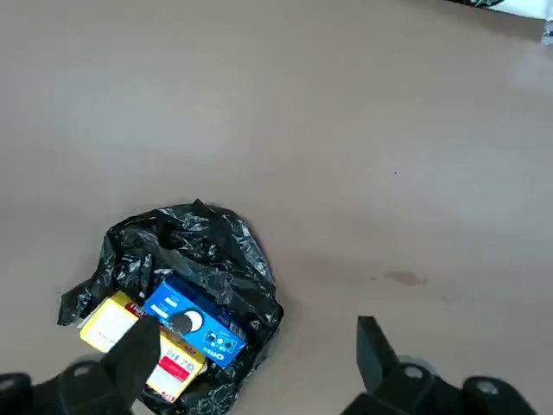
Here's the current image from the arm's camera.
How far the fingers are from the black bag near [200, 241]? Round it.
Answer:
37 cm
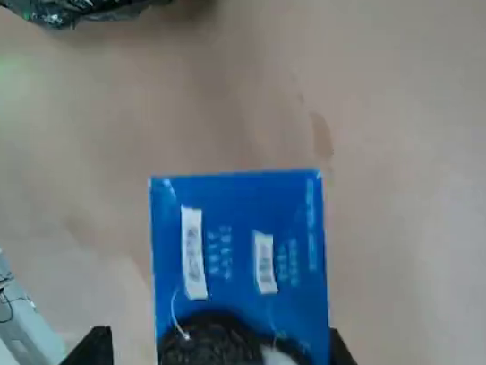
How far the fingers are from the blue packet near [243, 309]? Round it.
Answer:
3 cm
